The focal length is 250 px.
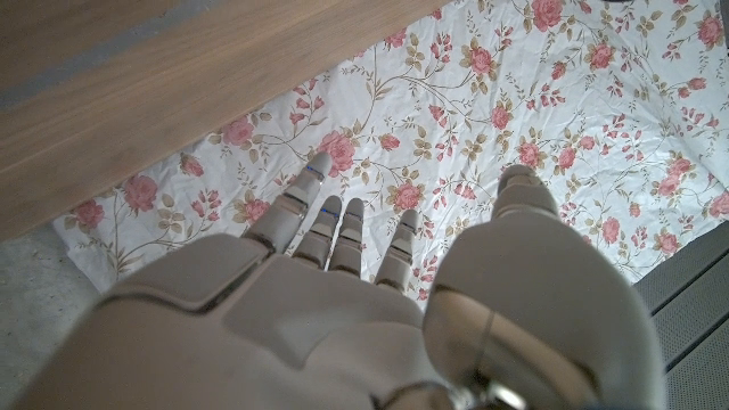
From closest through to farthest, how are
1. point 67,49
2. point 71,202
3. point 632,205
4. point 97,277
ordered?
1. point 67,49
2. point 71,202
3. point 97,277
4. point 632,205

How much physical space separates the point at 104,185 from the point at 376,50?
21.59 inches

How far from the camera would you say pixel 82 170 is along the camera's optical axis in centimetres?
36.3

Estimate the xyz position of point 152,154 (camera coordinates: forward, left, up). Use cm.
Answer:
(42.9, 36.7, 9.3)

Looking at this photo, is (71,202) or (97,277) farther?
(97,277)

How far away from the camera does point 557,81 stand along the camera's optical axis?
0.61 m

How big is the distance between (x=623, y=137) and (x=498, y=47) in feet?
1.32

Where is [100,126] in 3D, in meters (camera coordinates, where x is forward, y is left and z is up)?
(0.309, 0.327, 0.098)

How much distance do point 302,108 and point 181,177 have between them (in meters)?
0.26

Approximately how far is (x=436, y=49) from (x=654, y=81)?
1.952 feet

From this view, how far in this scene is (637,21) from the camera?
634mm

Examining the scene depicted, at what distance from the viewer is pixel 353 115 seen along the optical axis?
0.53m

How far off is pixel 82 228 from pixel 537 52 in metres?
1.00

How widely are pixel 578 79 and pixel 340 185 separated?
62.5 centimetres

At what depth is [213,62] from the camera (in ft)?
1.05

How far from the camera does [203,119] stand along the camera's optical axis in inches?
16.47

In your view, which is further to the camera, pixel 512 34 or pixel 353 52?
pixel 512 34

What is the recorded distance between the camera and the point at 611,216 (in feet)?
2.19

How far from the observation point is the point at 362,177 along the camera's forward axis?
1.806 feet

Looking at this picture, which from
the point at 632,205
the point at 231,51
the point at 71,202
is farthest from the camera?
the point at 632,205

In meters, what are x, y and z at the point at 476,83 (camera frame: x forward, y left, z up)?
(0.579, -0.246, 0.274)

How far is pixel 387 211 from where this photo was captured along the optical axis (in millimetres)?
567
